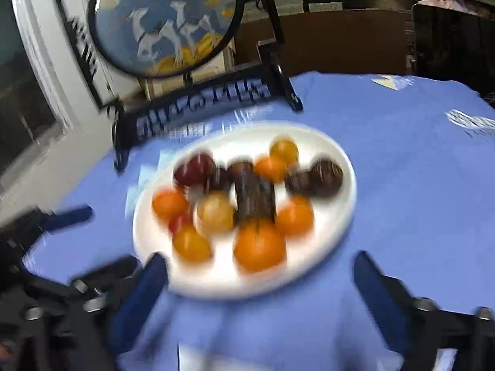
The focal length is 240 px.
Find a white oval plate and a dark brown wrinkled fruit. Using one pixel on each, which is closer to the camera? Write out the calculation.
White oval plate: at (214, 286), depth ≈ 17.9 cm
Dark brown wrinkled fruit: at (326, 175), depth ≈ 24.3 cm
Comparison: 17.9 < 24.3
Closer: white oval plate
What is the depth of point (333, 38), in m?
0.93
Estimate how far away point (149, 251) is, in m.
0.23
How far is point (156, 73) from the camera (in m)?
0.41
